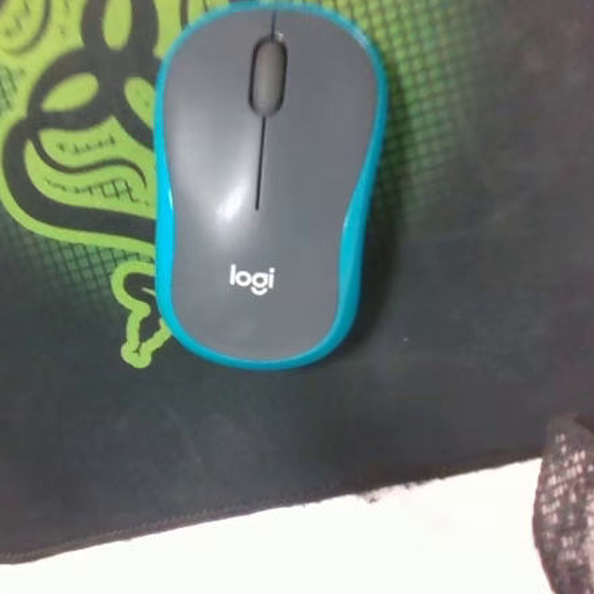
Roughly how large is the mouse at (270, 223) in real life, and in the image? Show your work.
True size ≈ 9.3 cm
Endpoints: (270, 2), (270, 368)
Apparent size = 368 - 2 = 366 px
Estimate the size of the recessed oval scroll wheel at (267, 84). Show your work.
True size ≈ 2.0 cm
Endpoints: (265, 115), (271, 38)
Apparent size = √((271 - 265)² + (115 - 38)²) = 77 px
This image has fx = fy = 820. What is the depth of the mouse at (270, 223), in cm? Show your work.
Distance from the camera = focal length × true size / apparent size = 820 × 9.3 / 366 = 20.8 cm
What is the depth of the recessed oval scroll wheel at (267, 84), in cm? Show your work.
Distance from the camera = focal length × true size / apparent size = 820 × 2.0 / 77 = 21.3 cm
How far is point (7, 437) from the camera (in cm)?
26.4
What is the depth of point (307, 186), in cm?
19.8
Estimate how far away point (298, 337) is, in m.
0.211
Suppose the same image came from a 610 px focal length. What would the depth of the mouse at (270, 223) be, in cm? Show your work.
Distance from the camera = focal length × true size / apparent size = 610 × 9.3 / 366 = 15.5 cm
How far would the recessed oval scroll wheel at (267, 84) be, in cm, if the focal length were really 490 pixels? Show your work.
Distance from the camera = focal length × true size / apparent size = 490 × 2.0 / 77 = 12.7 cm
